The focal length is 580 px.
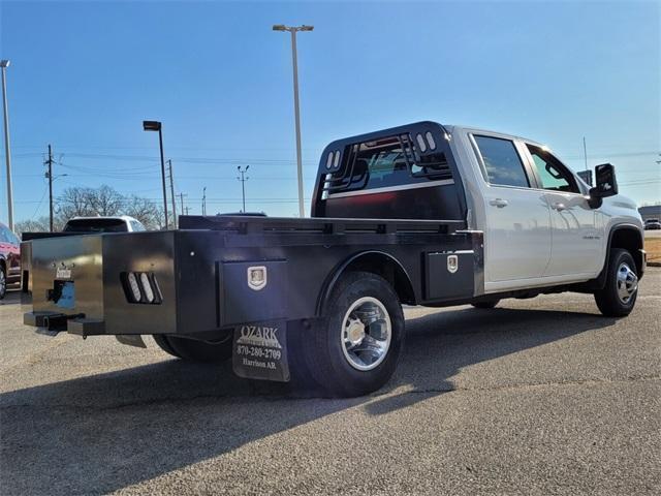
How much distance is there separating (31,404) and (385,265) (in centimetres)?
283

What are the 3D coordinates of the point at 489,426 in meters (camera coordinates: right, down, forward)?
(0.97, 1.09, 3.56)

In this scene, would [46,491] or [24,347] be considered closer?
[46,491]

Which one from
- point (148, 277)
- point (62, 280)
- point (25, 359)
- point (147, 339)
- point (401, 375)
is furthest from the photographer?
point (147, 339)

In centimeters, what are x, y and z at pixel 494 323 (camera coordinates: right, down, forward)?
(211, 98, 749)

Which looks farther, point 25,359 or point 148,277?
point 25,359

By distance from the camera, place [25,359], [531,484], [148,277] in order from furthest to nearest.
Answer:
[25,359]
[148,277]
[531,484]

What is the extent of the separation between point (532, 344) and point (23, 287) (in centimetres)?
477

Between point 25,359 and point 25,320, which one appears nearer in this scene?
point 25,320

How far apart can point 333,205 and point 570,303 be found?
4.73 metres

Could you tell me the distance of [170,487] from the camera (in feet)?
9.21

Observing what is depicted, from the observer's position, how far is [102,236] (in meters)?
3.57

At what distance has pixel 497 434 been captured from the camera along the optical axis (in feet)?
11.2

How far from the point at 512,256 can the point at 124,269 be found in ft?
12.6

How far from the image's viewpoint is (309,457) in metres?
3.13

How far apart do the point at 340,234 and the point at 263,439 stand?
4.83ft

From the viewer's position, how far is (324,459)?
3.10 meters

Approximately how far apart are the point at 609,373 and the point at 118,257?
389 centimetres

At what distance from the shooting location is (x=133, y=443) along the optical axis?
3.40 meters

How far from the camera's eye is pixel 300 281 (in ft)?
12.5

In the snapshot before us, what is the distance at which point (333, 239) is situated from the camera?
4.04 m

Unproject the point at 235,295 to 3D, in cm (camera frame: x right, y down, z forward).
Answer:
(-56, 28, 345)

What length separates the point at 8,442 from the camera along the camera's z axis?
349cm
